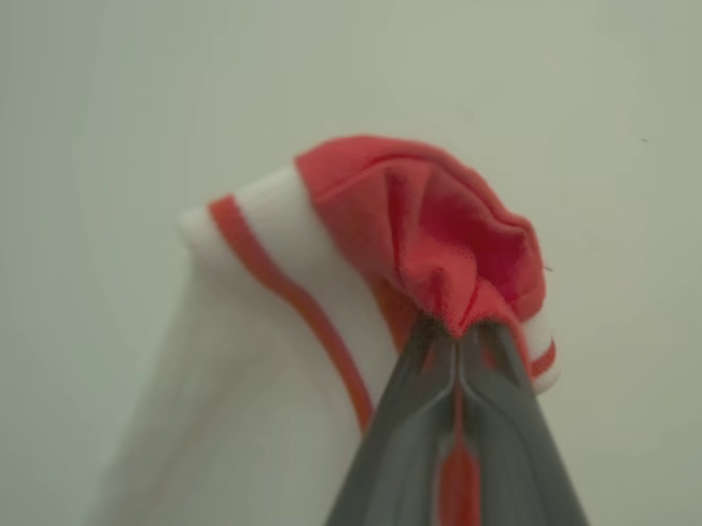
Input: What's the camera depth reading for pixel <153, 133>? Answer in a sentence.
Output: The depth is 0.449 meters.
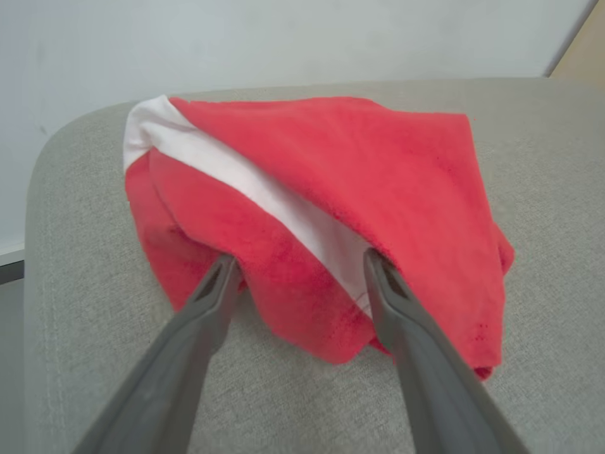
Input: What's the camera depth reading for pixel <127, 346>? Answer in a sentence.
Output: The depth is 0.114 meters.
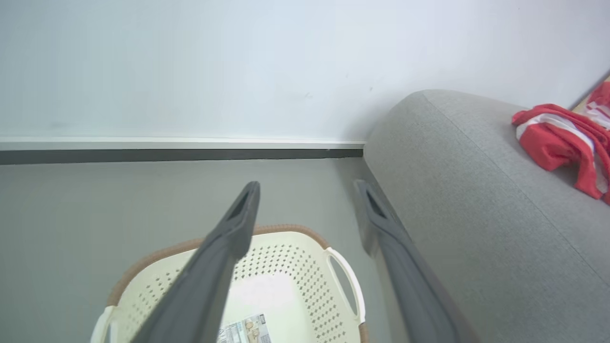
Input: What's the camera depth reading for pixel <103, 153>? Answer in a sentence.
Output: The depth is 0.474 meters.
